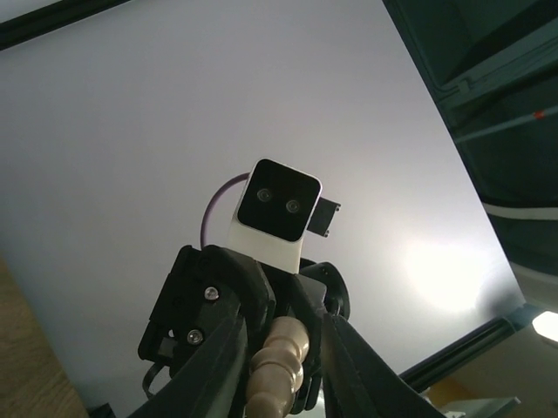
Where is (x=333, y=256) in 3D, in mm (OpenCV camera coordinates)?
(113, 99, 759)

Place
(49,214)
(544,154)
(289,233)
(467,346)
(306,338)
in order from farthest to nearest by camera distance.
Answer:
(544,154) > (467,346) > (49,214) > (289,233) > (306,338)

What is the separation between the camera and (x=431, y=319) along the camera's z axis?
79.9 centimetres

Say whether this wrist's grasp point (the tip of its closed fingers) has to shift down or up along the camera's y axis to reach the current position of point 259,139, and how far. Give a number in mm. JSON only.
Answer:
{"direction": "up", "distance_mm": 192}

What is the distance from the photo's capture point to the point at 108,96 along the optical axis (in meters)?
0.69

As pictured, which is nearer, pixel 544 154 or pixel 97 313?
pixel 97 313

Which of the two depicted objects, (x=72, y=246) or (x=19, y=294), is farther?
(x=72, y=246)

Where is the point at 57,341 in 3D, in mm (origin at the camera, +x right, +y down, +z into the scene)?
(-442, 256, 665)

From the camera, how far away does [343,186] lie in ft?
2.53

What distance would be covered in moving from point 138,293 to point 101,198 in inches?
8.15

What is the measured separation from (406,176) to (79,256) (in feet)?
2.38

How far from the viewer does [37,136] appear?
0.67 meters

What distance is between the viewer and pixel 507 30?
2.11 m

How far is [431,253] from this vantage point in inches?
31.44

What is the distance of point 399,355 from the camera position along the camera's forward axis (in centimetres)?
79.2

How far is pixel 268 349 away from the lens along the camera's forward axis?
9.7 centimetres

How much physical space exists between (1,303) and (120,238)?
0.703 ft

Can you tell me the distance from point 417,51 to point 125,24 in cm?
266.8

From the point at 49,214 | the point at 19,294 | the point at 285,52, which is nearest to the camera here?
the point at 19,294

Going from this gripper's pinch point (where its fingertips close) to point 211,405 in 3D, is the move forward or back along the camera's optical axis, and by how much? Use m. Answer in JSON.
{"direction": "back", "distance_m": 0.040}

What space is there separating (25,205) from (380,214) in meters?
0.74

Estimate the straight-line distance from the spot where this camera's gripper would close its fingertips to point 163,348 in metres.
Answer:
0.11

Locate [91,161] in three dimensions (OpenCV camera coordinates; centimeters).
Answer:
(-38.5, -10.2, 68.5)

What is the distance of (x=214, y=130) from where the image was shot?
2.385ft

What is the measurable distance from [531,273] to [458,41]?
171.0cm

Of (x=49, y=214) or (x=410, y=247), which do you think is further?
(x=410, y=247)

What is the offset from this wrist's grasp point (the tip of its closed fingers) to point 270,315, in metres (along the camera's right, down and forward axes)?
(-0.005, 0.001, 0.022)
